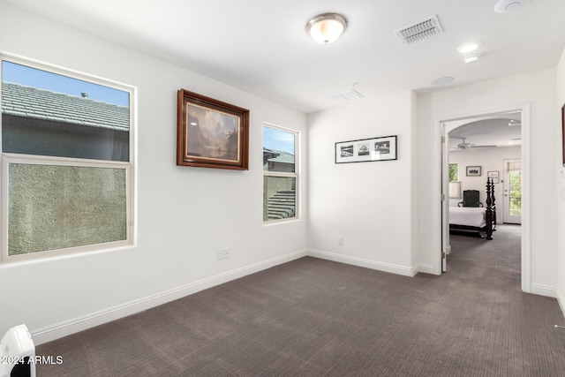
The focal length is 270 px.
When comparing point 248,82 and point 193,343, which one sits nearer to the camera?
point 193,343

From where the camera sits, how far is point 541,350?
2002 millimetres

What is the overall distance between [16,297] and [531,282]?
489 centimetres

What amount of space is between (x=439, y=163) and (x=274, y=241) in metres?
2.57

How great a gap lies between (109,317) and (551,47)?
4.76 meters

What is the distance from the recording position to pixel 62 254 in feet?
7.45

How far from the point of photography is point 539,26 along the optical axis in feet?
7.22

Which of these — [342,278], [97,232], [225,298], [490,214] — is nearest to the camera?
[97,232]

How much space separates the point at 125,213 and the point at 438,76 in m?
3.76

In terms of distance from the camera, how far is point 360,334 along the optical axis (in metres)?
2.25

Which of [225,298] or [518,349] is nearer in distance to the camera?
[518,349]

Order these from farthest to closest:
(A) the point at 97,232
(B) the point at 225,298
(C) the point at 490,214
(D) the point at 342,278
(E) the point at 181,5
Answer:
(C) the point at 490,214, (D) the point at 342,278, (B) the point at 225,298, (A) the point at 97,232, (E) the point at 181,5

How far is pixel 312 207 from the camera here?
4.77 meters

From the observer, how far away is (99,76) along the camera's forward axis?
7.97 ft

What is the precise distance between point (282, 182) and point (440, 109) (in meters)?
2.49

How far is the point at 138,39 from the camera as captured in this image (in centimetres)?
244

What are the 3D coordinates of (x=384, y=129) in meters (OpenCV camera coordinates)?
(1.47, -0.85, 3.94)

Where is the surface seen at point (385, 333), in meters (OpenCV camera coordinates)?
(0.85, 1.20, 2.26)

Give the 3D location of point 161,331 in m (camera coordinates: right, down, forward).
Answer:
(-1.02, 1.20, 2.28)

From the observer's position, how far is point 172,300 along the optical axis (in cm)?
289

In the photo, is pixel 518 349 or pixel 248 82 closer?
pixel 518 349

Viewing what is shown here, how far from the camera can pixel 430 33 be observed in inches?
91.3

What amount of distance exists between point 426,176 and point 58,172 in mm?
4176
